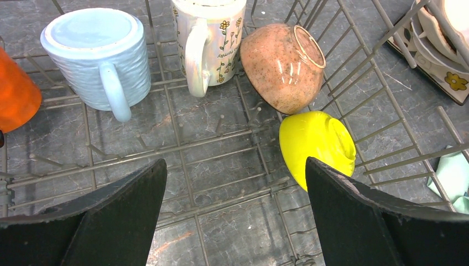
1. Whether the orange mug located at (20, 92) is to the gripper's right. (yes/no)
no
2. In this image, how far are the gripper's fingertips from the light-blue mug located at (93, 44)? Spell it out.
eight inches
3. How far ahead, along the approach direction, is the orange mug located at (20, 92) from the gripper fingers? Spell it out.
five inches
